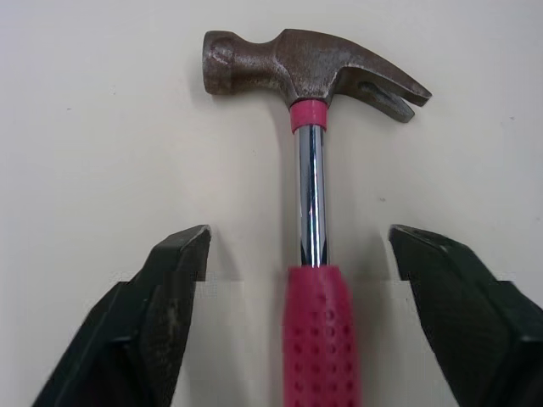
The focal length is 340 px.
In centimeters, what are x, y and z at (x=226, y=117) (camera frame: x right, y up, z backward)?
(-1.7, 3.1, -12.1)

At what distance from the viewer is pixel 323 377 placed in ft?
0.28

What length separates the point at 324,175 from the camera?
0.11 meters

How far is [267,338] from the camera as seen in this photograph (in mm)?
104

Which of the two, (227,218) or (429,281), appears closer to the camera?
(429,281)

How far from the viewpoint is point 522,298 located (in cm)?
6.4

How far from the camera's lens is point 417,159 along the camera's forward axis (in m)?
0.12

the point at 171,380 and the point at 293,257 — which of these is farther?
the point at 293,257

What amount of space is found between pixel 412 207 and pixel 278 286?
0.172 ft

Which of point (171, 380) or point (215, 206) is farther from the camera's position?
point (215, 206)

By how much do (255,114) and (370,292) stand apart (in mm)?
73

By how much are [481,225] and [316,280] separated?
62 millimetres

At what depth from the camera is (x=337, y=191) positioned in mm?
114

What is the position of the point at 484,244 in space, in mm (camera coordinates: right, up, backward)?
(70, -14, -110)

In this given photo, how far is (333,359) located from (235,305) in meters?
0.03

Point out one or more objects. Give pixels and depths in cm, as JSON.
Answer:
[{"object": "hammer", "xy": [311, 76], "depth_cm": 11.0}]

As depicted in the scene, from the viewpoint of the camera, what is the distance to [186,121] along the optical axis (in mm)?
121

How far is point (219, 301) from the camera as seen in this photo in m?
0.11
